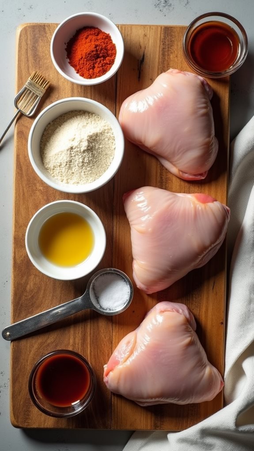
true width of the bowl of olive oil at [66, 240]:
9 cm
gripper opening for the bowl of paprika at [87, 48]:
8 cm
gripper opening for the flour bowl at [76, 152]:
11 cm
